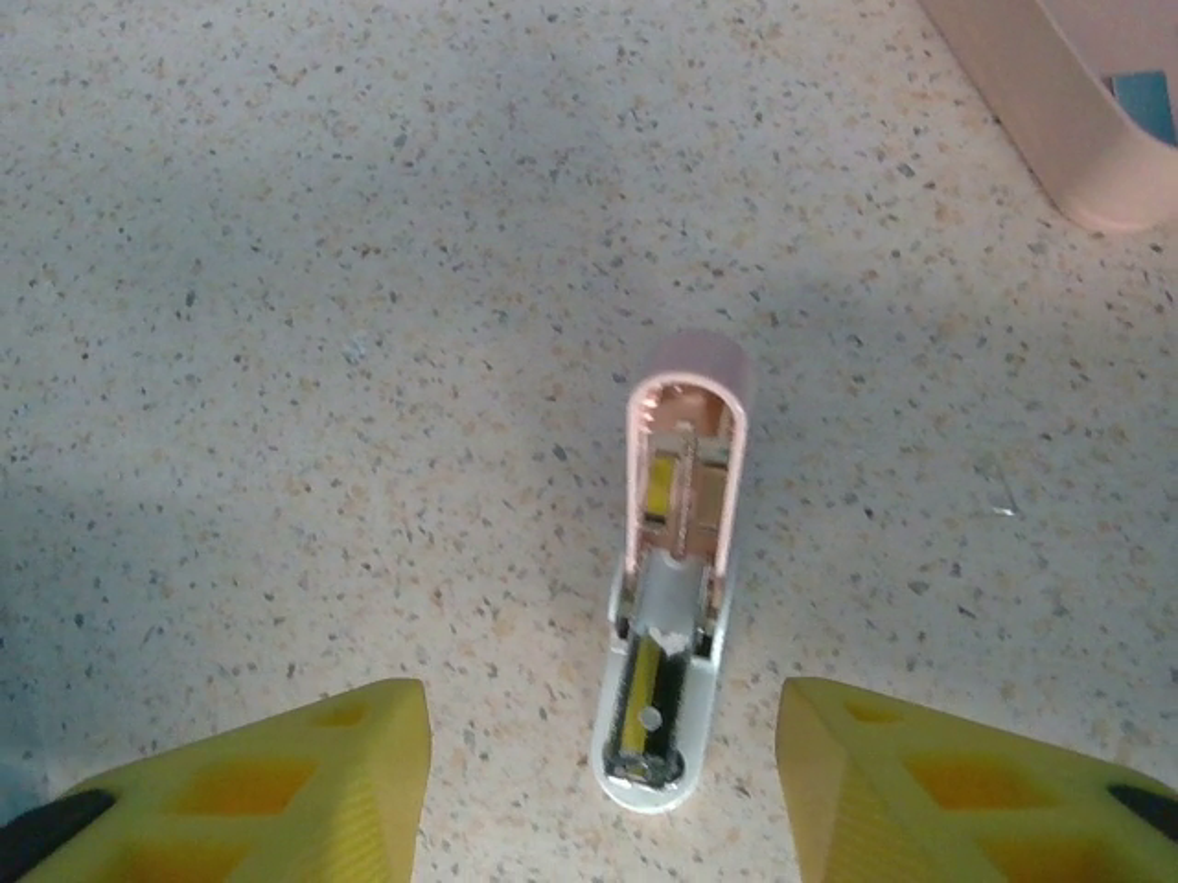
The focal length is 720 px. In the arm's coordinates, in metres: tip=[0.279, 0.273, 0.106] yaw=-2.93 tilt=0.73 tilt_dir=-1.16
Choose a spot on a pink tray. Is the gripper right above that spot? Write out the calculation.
Pink tray: pixel (1040, 56)
Spot straight below the gripper: (659, 683)
Error right in the picture ≈ 0.093 m
Error up in the picture ≈ 0.138 m
Picture right, in the arm's axes = (cos(yaw), sin(yaw)) = (cos(-2.93), sin(-2.93)) = (-0.978, -0.210)
Picture up, in the arm's axes = (-sin(yaw), cos(yaw)) = (0.210, -0.978)
Move = error right * picture right + error up * picture up = 0.093 * (-0.978, -0.210) + 0.138 * (0.210, -0.978) = (-0.062, -0.154) m
Goal = tip + move = (0.279, 0.273) + (-0.062, -0.154) = (0.217, 0.119) m
Distance to move = sqrt((-0.062)^2 + (-0.154)^2) = 0.166 m
Lined up (within 0.02 m)? 0.166 >= 0.02, so no
